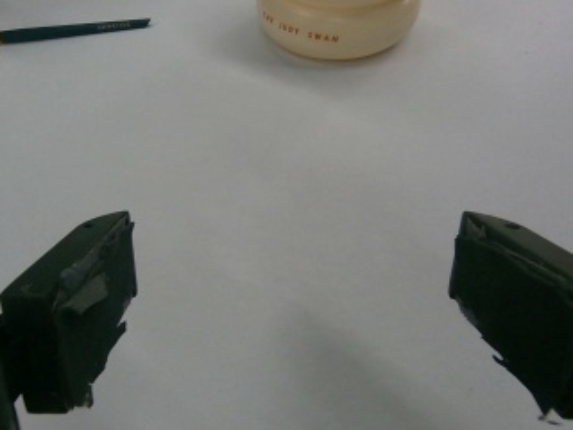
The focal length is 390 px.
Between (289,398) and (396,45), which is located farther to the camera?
(396,45)

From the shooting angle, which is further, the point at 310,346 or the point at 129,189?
the point at 129,189

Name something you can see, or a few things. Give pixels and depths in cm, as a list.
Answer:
- pen [45, 33]: 26.5 cm

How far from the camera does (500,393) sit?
5.43 inches

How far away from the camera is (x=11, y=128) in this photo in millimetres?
213

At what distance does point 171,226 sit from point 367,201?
0.091m

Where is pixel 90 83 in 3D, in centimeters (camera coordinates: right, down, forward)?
(-12.5, -8.4, 23.7)

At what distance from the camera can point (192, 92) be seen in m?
0.229

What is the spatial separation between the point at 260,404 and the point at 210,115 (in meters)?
0.151

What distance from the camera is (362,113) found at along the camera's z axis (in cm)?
21.7

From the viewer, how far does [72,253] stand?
7.1 cm

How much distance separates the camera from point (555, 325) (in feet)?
0.225

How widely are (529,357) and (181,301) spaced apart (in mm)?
118

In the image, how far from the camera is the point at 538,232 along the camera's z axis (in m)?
0.174

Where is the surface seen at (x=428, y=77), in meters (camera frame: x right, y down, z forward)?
(0.083, -0.080, 0.234)

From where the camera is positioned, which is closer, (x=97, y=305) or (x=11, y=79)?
(x=97, y=305)

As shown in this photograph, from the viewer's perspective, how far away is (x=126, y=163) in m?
0.197

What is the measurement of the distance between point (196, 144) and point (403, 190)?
0.108 metres
